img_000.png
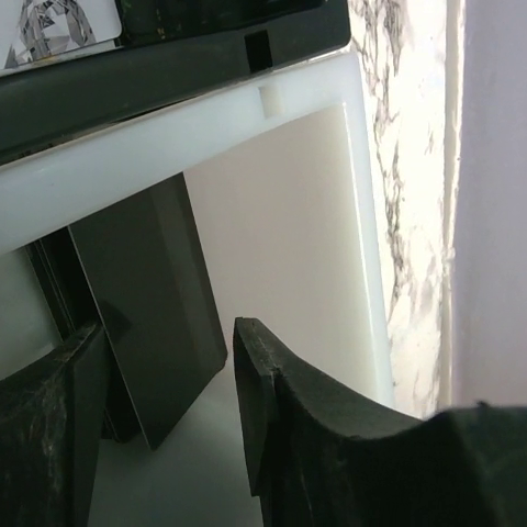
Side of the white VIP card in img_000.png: left.
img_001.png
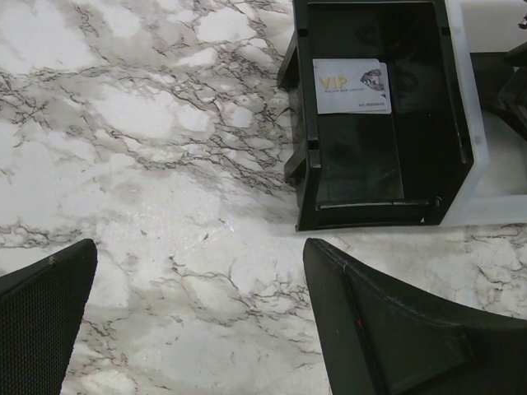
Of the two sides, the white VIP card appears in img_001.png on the right.
